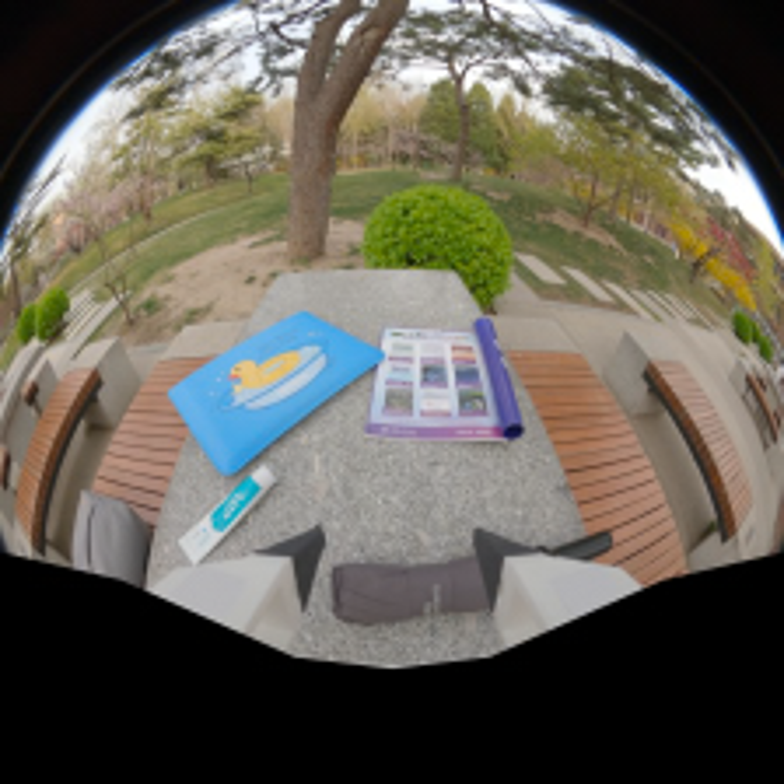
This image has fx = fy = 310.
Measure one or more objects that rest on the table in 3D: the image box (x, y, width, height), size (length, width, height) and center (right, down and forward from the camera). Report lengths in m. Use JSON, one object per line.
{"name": "dark gray folded umbrella", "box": [332, 556, 158, 70], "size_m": [0.147, 0.060, 0.056], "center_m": [0.020, 0.201, 0.253]}
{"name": "toothpaste tube", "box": [178, 466, 98, 98], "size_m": [0.168, 0.036, 0.025], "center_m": [-0.210, 0.153, 0.318]}
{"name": "purple magazine", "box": [364, 318, 161, 123], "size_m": [0.275, 0.228, 0.043], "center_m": [0.087, -0.038, 0.523]}

